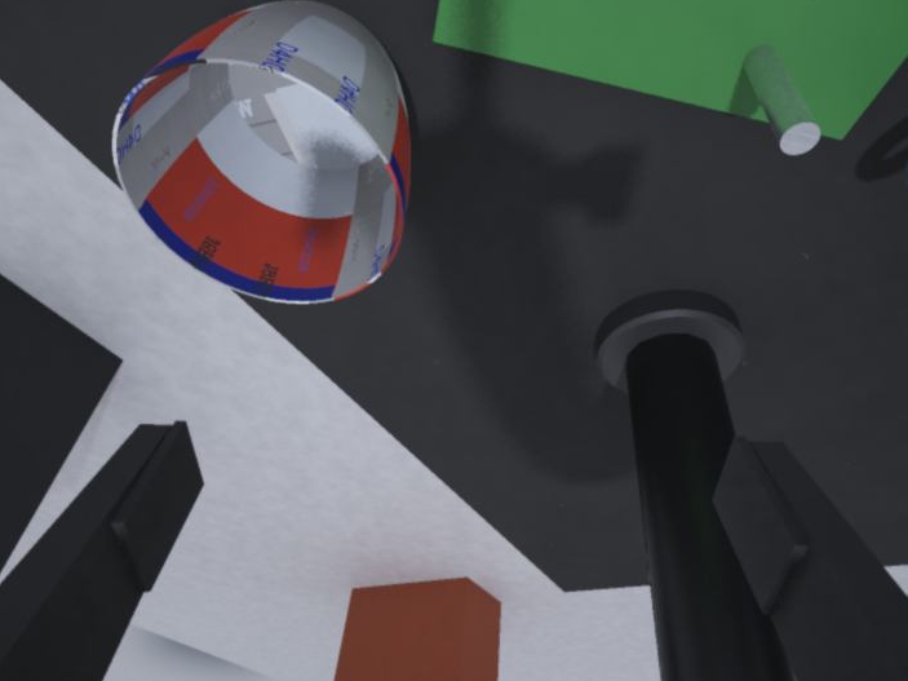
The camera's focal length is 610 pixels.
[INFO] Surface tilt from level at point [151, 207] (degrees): 89°
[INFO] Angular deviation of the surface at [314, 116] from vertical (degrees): 90°
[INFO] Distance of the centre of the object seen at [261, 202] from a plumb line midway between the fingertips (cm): 9.8 cm
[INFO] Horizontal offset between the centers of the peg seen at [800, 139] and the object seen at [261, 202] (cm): 19.8 cm
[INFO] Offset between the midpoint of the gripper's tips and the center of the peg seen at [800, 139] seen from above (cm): 10.8 cm
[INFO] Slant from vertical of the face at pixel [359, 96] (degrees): 3°
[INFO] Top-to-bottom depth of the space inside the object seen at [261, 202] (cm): 8.6 cm
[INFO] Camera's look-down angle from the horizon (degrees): 41°
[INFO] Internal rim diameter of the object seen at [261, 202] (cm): 11.0 cm
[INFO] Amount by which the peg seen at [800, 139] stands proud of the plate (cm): 6.1 cm
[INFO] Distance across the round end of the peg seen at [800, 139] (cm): 1.3 cm
